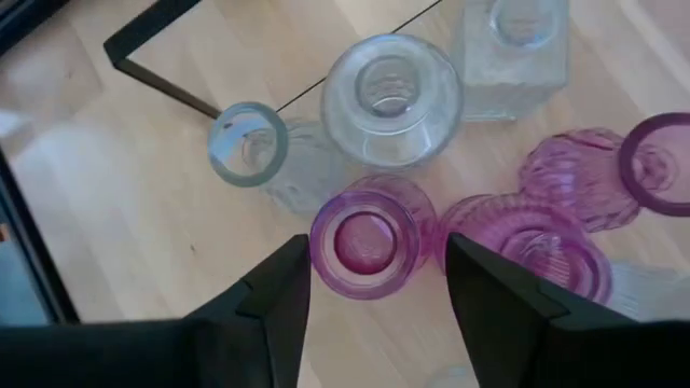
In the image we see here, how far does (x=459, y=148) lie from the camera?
11.09 inches

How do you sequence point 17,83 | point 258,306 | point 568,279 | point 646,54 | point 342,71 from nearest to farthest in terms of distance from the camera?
point 258,306 → point 568,279 → point 342,71 → point 646,54 → point 17,83

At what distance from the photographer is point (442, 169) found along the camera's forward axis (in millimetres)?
283

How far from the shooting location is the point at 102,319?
33.8cm

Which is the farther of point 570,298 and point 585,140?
point 585,140

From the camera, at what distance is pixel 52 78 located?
1.189 feet

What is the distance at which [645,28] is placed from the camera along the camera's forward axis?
0.26 meters

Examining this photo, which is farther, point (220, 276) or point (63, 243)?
point (63, 243)

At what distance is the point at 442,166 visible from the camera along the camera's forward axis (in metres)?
0.28

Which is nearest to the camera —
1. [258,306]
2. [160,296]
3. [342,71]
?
[258,306]

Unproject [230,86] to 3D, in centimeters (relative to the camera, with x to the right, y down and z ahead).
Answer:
(-10.5, -9.7, 32.4)

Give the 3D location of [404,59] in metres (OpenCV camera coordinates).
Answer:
(0.027, -0.059, 0.156)

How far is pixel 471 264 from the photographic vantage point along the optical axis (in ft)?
0.28

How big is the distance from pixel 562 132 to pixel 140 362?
1.008 feet

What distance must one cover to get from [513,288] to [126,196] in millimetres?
366

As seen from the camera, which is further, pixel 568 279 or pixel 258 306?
pixel 568 279

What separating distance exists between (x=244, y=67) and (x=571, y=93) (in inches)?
10.90

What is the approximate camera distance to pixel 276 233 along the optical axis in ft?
1.01

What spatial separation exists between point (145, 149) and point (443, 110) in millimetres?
298

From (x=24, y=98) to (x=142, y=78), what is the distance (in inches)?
12.88

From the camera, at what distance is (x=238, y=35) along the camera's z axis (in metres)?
0.33

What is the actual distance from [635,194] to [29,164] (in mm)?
496

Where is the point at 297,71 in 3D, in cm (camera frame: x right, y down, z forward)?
(-4.1, -10.7, 31.3)
